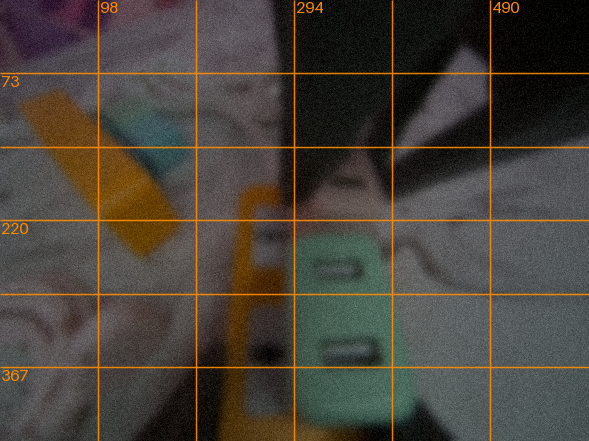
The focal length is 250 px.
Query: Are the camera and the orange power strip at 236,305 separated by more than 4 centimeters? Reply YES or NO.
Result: YES.
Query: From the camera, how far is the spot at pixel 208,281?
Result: 14.6 centimeters.
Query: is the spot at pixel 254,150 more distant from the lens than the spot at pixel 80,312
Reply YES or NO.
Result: YES.
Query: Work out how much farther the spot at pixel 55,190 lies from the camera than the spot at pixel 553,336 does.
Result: 7.1 centimeters.
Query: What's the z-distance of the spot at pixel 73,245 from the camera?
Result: 16.4 centimeters.
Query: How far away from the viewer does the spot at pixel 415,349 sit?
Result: 12.2 centimeters.
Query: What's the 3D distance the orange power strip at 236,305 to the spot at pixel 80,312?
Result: 10.9 centimeters.
